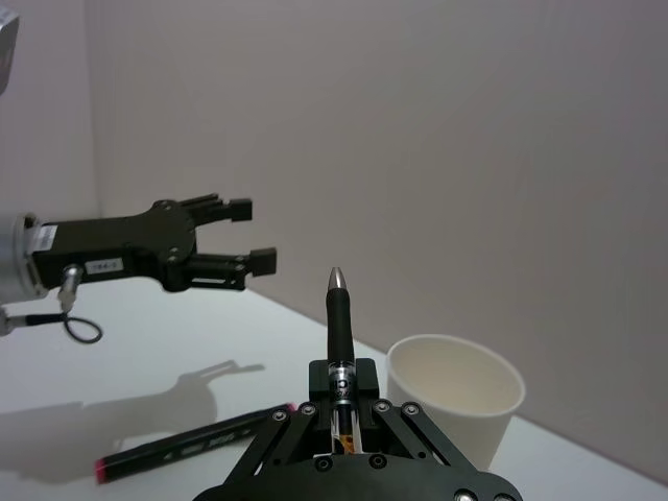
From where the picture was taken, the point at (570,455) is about 14.6 inches away.
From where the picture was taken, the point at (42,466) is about 11.5 inches away.
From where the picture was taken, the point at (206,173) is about 24.7 inches away.
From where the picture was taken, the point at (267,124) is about 20.8 inches away.
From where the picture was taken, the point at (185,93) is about 24.2 inches away.
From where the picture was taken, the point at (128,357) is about 16.5 inches away.
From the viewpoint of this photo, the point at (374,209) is 18.1 inches away.
